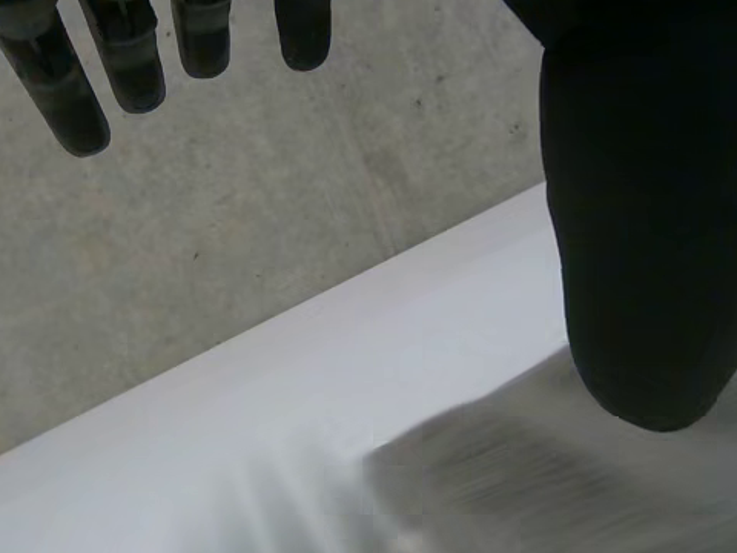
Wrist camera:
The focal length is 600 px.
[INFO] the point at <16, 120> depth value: 21in.
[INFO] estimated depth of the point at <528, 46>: 28in.
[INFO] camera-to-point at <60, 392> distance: 22in.
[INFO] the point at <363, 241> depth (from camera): 26in.
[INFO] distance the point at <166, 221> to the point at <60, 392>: 8in.
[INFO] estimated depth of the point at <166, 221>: 23in.
